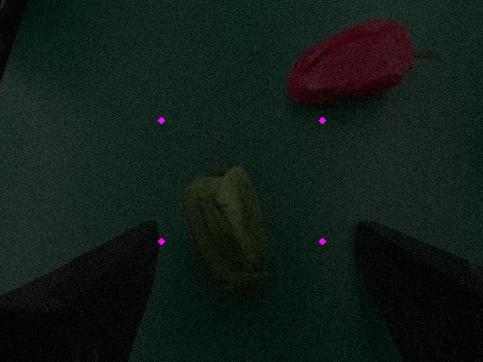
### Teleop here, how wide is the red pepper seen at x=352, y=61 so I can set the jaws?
roughly 24 millimeters

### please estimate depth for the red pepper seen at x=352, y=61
roughly 108 millimeters

